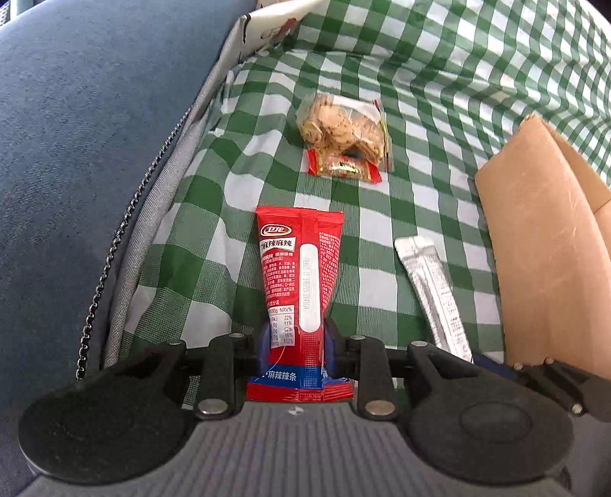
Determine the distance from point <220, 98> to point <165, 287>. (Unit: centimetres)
approx. 21.5 centimetres
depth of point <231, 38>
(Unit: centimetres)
approx. 22.0 centimetres
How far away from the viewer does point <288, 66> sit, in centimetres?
approx. 33.3 centimetres
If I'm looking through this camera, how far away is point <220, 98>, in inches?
approx. 10.2 inches
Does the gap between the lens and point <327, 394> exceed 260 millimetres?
no
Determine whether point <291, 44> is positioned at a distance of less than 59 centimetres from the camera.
yes
